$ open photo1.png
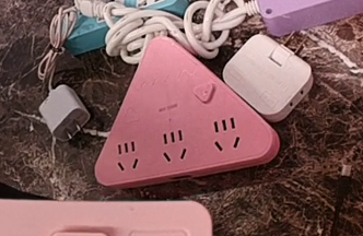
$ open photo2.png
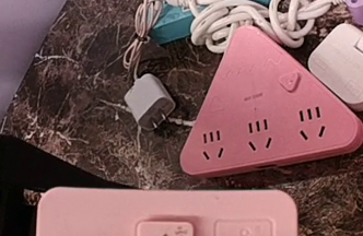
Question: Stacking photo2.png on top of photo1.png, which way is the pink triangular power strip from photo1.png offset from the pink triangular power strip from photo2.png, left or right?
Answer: left

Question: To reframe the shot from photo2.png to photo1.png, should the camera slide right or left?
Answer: right

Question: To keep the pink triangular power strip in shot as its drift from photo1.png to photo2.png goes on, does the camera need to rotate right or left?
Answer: right

